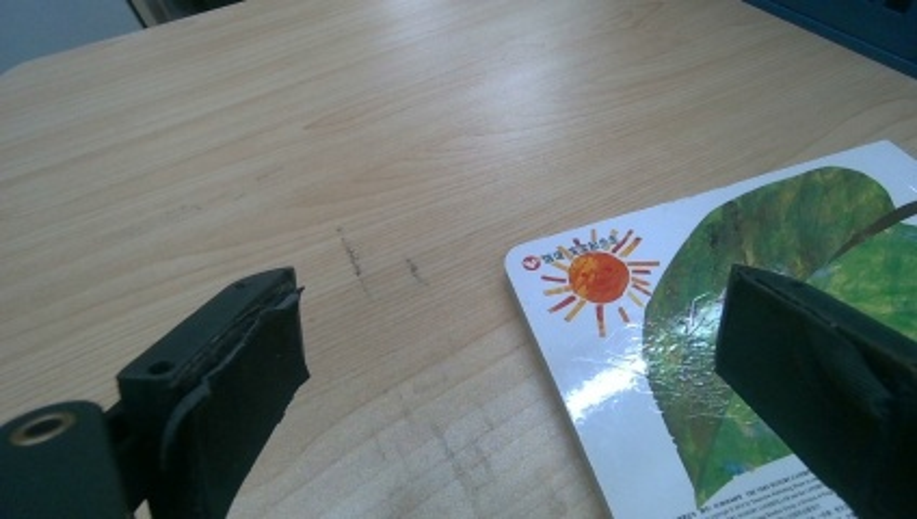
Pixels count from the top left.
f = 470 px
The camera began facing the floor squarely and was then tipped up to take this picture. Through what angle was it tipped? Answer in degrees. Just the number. 37
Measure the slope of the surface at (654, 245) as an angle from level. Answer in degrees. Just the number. 2
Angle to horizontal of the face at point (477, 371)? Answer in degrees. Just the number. 0
